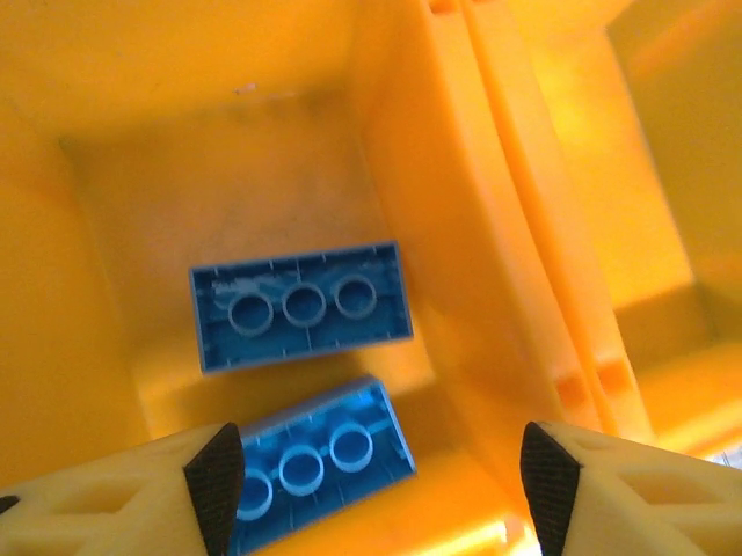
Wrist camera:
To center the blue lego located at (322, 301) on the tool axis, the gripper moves 1.7 centimeters left and 0.8 centimeters up.
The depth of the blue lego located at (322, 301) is 13.3 centimeters.
